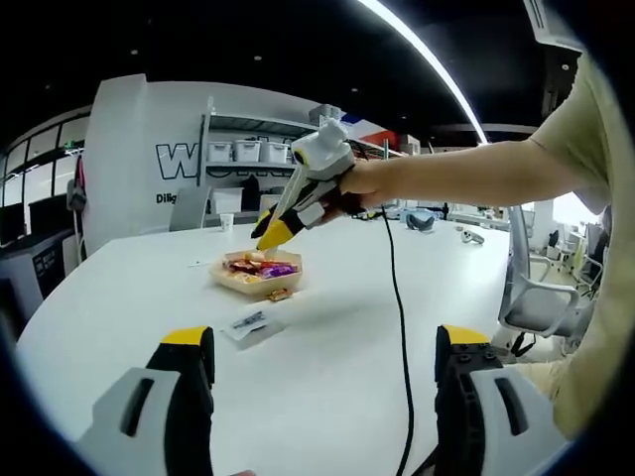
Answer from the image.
Query: What's the distance to the point at x=248, y=322 from the camera position? Tell me briefly.
Result: 25.7 cm from the camera.
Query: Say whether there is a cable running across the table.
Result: Yes, a black one
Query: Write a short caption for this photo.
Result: Hand-held gripper reaching into a snack tray
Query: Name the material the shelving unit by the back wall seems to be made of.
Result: Metal
